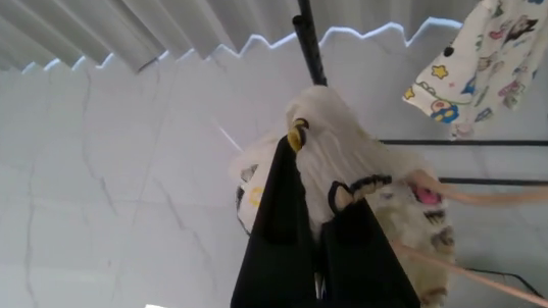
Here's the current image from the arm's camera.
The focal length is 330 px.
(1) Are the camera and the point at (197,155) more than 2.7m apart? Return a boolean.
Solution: False
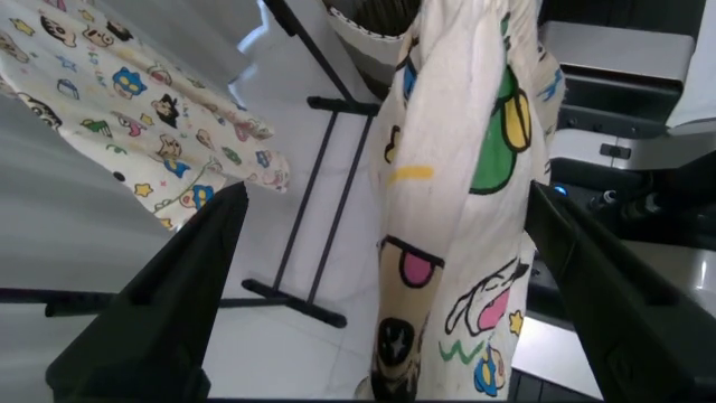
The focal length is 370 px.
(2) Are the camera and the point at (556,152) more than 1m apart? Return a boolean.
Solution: False
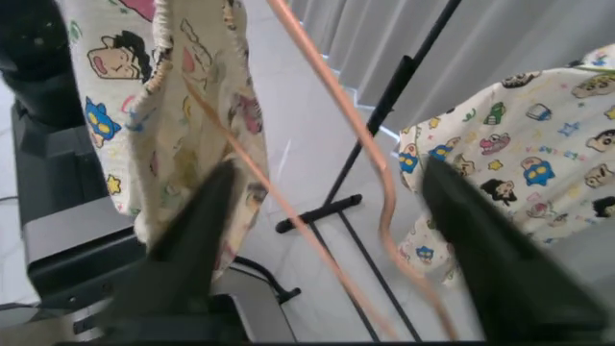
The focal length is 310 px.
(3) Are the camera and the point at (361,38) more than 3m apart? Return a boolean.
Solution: False
